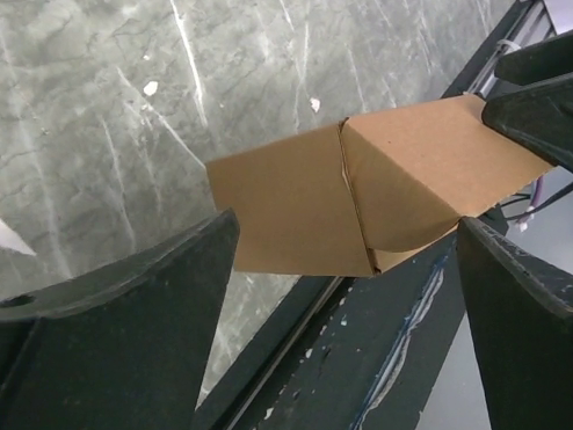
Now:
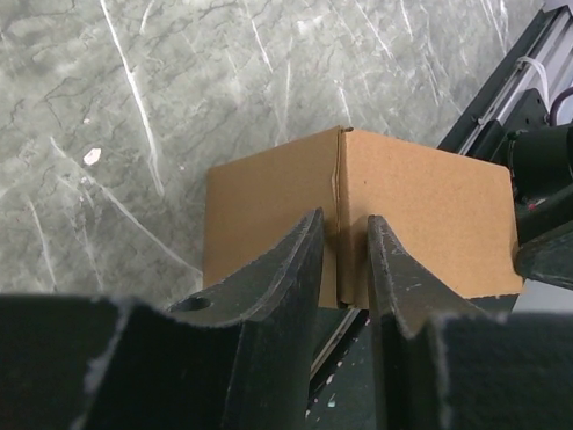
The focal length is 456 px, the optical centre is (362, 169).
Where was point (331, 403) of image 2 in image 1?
[343, 322]
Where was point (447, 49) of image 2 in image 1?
[438, 25]
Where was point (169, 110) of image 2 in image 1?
[211, 55]
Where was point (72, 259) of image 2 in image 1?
[136, 172]
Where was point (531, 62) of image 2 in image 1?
[510, 44]
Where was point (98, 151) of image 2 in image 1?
[155, 83]
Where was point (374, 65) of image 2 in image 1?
[376, 33]
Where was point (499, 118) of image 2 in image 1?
[482, 91]
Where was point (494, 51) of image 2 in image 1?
[478, 31]
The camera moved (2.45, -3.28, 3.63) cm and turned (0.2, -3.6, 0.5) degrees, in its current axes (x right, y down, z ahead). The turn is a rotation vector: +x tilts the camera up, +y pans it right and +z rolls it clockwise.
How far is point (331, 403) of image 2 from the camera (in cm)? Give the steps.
Match in image 1: (343, 322)
Lens distortion: small
Without the rotation = (343, 322) rotated by (-0.2, 3.6, -0.5) degrees = (373, 324)
Disparity in y = 324 - 403 = -79 px
Pixels from centre = 324 - 169 = 155 px
Depth = (focal length × move down - pixels from centre × move ahead) / disparity = (456 × (-3.28) - 155 × 3.63) / (-79) = (-1495.68 - 562.65) / (-79) = -2058.33 / (-79) = 26.1 cm
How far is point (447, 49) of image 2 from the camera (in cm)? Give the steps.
Match in image 1: (438, 25)
Lens distortion: small
Without the rotation = (438, 25) rotated by (-0.2, 3.6, -0.5) degrees = (466, 24)
Disparity in y = 24 - 49 = -25 px
Pixels from centre = 24 - 169 = -145 px
Depth = (focal length × move down - pixels from centre × move ahead) / disparity = (456 × (-3.28) - (-145) × 3.63) / (-25) = (-1495.68 - (-526.35)) / (-25) = -969.33 / (-25) = 38.8 cm
